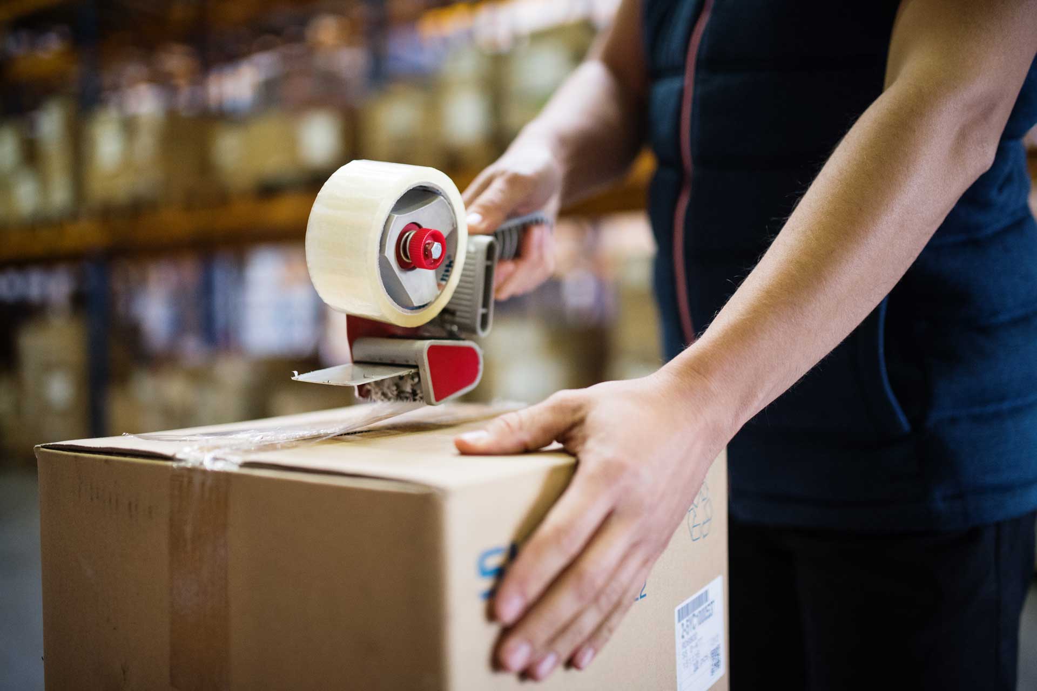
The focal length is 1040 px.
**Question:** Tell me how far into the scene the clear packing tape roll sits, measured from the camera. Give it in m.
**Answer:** 0.660 meters

